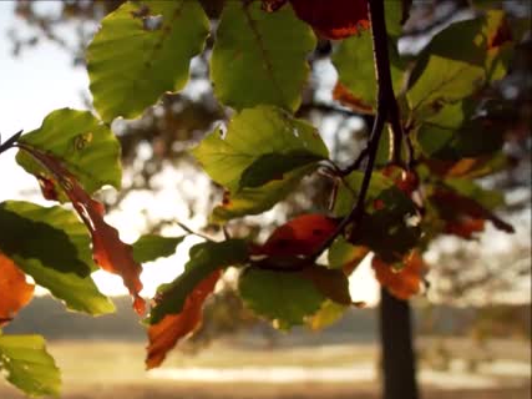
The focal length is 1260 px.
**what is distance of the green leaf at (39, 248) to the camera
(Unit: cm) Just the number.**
44.2

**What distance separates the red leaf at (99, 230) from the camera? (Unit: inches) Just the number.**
16.9

